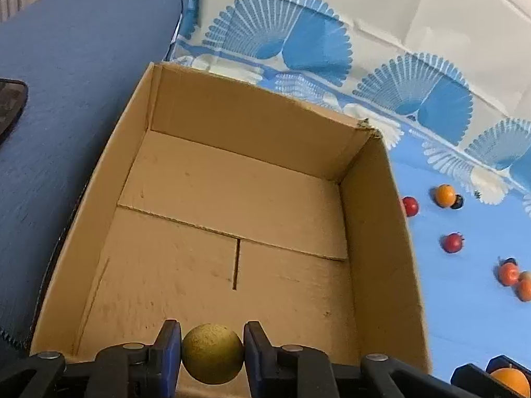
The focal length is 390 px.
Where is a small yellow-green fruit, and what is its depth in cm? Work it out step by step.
Position in the image: (212, 349)
Endpoints: (212, 324), (212, 384)
Span in the image = 384 - 324 = 60 px
Real span ≈ 2.1 cm
Distance = focal length * real span / span in the image = 390 * 2.1 / 60 = 13.7 cm
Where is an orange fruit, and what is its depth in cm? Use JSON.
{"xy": [513, 378], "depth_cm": 14.8}
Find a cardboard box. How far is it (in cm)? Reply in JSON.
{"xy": [232, 204], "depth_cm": 44.5}
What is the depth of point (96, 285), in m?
0.345
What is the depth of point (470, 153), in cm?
70.8
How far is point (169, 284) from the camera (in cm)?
36.7
